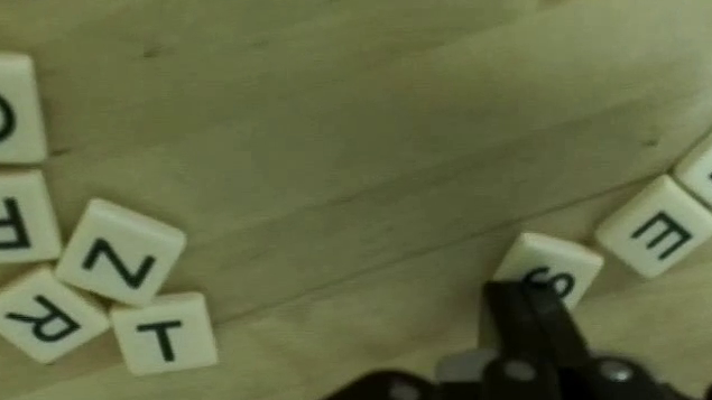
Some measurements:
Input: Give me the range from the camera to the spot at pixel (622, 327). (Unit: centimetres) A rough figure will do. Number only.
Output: 18
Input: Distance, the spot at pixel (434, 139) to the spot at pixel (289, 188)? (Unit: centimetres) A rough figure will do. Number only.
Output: 3
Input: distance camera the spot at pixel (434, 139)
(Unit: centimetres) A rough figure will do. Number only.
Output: 15
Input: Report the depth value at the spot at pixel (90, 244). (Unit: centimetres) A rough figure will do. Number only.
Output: 15
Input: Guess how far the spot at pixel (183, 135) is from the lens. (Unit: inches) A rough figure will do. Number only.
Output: 6
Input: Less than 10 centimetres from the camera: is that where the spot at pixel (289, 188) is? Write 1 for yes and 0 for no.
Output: 0
